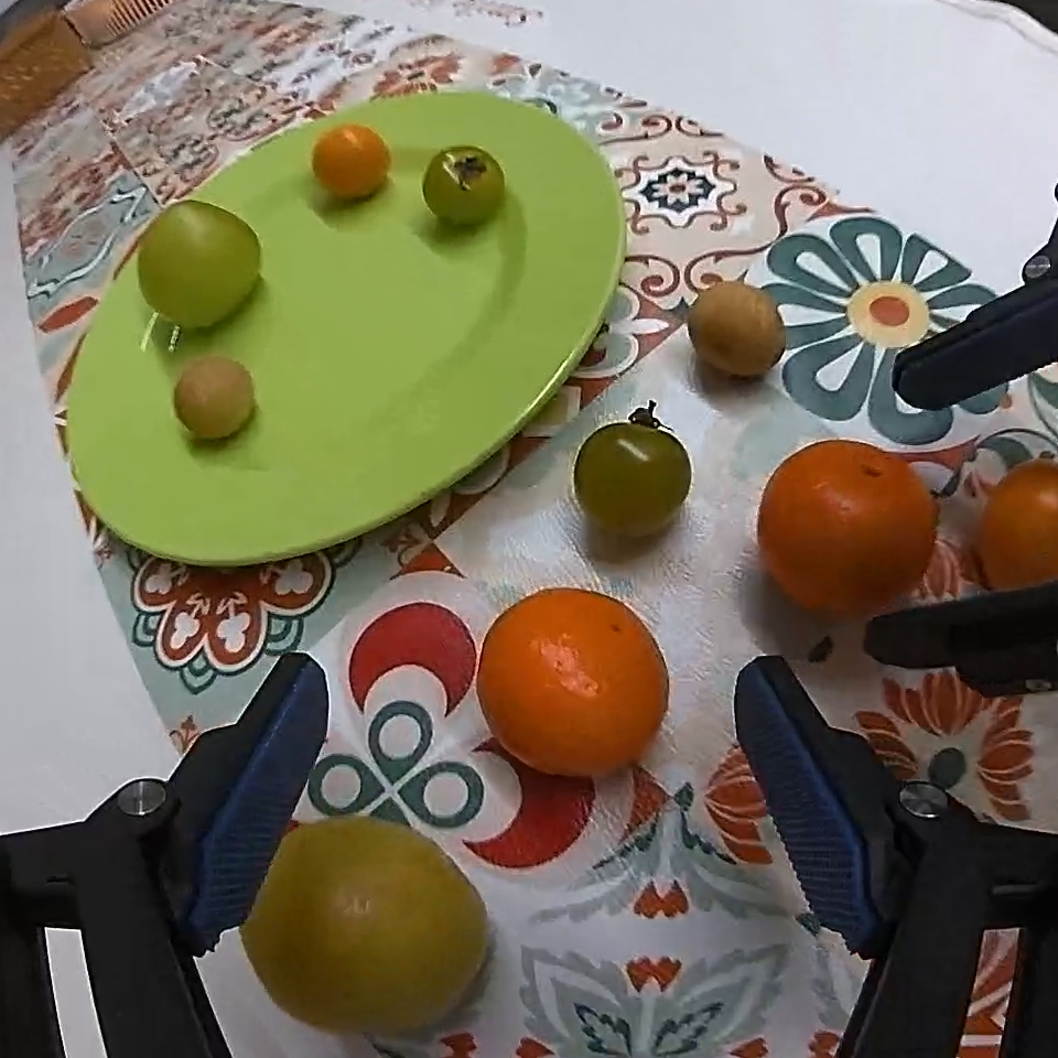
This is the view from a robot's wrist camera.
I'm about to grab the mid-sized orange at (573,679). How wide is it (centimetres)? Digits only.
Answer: 3.8
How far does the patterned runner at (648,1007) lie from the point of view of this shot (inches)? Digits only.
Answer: 4.6
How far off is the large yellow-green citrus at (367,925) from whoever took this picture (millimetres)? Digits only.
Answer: 101
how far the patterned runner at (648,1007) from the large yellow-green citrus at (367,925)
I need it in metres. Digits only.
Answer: 0.069
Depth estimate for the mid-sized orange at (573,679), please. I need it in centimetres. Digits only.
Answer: 12.3
